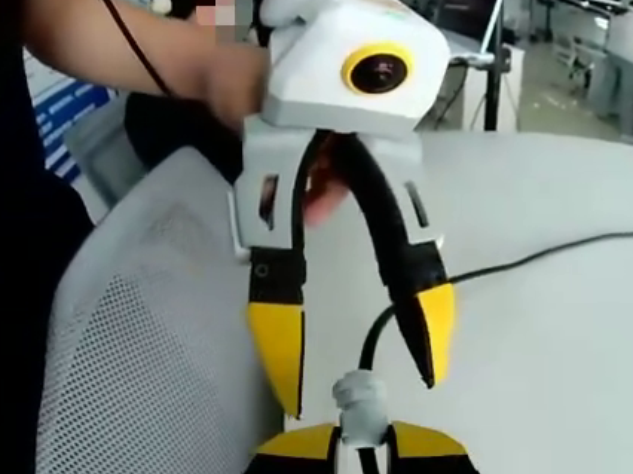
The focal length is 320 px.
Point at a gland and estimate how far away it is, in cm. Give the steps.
Pixel: (364, 404)
Edge pixels: (340, 413), (386, 405)
Size in the image = sqrt((386 - 340)^2 + (413 - 405)^2) = 47 px
True size: about 1.8 cm
Distance from the camera = focal length * true size / size in the image = 320 * 1.8 / 47 = 12.3 cm
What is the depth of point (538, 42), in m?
3.194
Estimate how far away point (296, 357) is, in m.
0.123
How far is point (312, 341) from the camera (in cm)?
27.0
